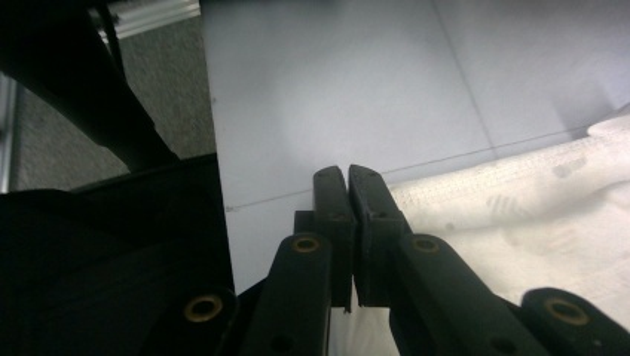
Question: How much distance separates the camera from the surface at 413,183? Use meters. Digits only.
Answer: 0.122

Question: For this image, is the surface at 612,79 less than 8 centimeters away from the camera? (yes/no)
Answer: No.

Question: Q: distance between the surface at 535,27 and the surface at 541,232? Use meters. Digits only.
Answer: 0.088

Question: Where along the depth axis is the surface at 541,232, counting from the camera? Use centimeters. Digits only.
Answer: 11.1

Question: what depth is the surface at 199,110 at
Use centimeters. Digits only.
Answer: 87.3

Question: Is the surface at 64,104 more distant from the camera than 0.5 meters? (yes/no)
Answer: No.

